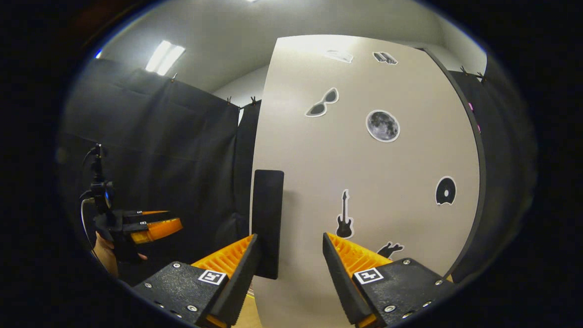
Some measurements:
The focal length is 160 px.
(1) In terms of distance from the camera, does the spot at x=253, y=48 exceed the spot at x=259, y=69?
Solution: nope
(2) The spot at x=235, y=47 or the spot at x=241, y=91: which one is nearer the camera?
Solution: the spot at x=235, y=47
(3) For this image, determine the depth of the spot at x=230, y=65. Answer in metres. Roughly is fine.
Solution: 1.9 metres
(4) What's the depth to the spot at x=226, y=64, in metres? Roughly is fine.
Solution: 1.9 metres
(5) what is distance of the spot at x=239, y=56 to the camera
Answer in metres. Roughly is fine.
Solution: 1.8 metres
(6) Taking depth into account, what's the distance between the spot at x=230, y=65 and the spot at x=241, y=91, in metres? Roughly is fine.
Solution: 0.6 metres
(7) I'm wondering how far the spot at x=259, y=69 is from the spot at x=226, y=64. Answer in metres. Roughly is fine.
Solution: 0.6 metres
